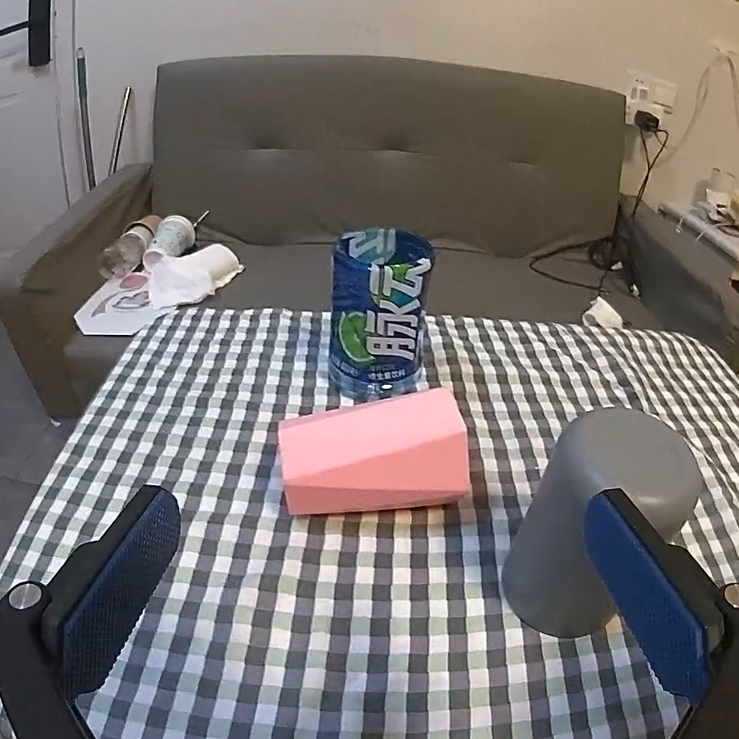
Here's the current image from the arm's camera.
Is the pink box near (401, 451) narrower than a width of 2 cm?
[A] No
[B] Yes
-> A
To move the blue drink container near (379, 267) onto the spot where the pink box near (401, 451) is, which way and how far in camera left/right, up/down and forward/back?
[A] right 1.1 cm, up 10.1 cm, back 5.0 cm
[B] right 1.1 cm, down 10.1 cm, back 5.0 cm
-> B
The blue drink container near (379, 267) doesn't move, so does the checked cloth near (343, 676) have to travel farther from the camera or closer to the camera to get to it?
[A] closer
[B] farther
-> B
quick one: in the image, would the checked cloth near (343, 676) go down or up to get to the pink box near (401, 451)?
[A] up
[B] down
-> A
